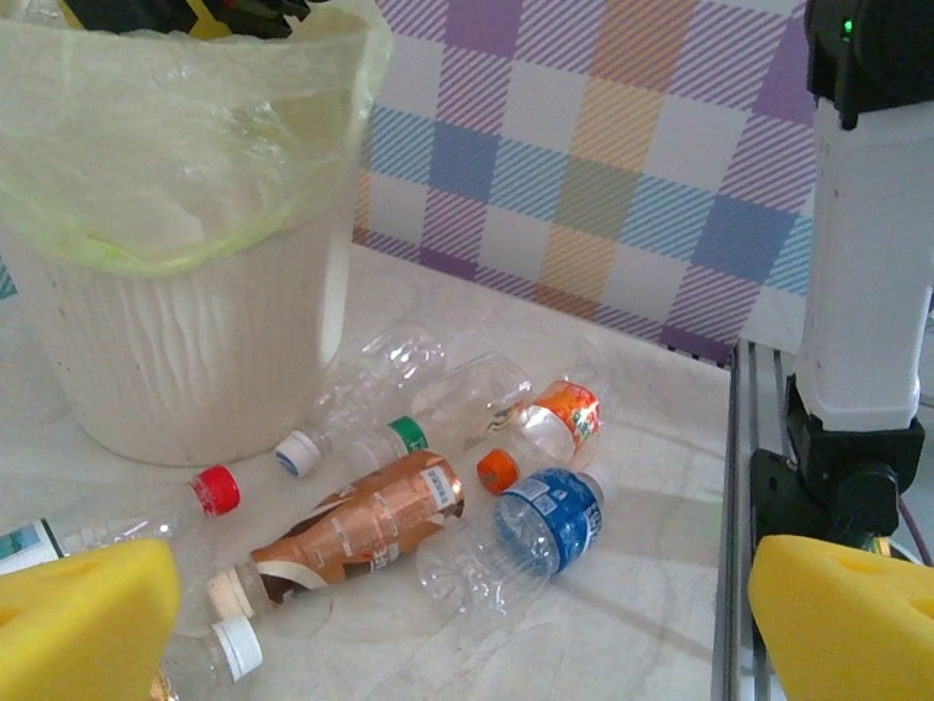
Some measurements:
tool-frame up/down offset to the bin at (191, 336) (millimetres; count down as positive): 74
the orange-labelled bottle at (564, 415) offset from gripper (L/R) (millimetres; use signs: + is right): 85
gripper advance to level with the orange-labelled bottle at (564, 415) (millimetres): 327
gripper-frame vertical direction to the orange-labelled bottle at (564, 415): down
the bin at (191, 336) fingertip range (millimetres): 312
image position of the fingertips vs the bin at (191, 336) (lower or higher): lower
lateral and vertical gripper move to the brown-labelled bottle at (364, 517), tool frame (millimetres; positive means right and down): -59, 176
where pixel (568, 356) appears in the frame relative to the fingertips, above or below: above
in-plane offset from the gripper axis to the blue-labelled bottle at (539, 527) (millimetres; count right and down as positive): 52, 195
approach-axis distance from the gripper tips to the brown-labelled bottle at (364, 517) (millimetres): 207
